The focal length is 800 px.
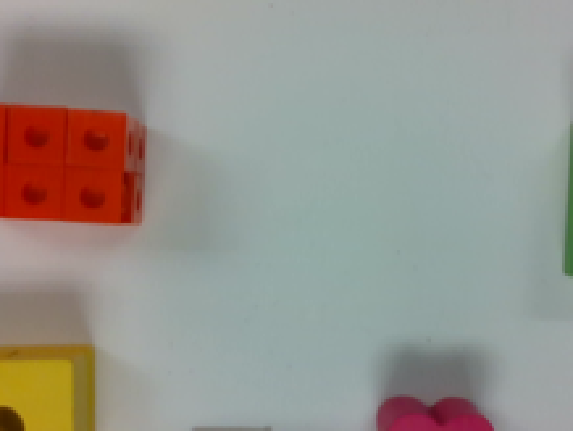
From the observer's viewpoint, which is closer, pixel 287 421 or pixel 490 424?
pixel 490 424

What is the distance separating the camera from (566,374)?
31.2 cm

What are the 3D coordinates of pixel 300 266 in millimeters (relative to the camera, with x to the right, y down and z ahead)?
(6, 20, 311)

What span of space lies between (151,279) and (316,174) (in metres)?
0.08

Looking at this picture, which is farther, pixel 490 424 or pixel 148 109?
pixel 148 109

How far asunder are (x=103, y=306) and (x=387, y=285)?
110mm

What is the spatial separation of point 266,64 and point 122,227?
0.273ft

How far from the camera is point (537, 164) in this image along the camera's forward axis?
31.1 centimetres

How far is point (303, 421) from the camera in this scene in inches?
12.28

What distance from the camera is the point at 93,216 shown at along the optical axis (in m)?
0.27

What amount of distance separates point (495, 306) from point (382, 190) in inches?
2.49

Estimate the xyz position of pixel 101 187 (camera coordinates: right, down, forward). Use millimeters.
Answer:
(-62, -9, 274)

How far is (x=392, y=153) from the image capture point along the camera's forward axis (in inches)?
12.24

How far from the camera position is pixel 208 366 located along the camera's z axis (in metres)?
0.31

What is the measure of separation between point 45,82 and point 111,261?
71mm

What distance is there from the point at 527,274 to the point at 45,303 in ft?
0.61

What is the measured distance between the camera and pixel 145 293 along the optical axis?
0.31 meters

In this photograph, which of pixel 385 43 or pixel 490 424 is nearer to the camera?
pixel 490 424

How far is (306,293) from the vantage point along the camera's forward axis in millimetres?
311

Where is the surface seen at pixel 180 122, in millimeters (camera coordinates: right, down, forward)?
(-41, -36, 310)

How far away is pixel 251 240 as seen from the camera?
31.1 cm
